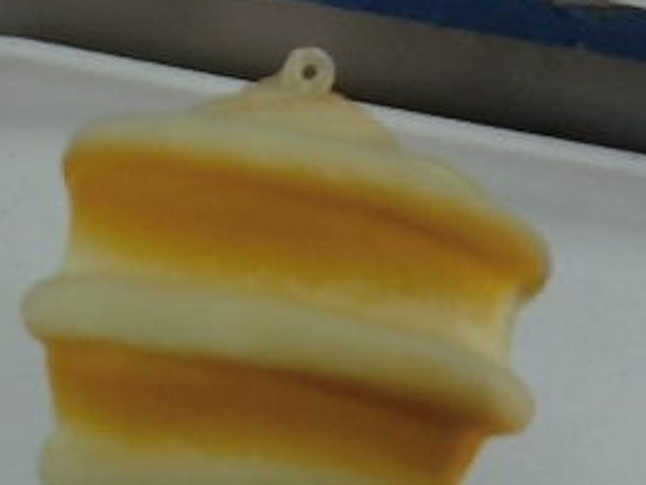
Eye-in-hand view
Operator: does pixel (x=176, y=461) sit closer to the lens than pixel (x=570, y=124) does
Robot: yes
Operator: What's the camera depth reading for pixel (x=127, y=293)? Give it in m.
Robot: about 0.121 m
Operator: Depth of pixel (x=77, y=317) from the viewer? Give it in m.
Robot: about 0.122 m
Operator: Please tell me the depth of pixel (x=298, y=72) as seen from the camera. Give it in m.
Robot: about 0.194 m
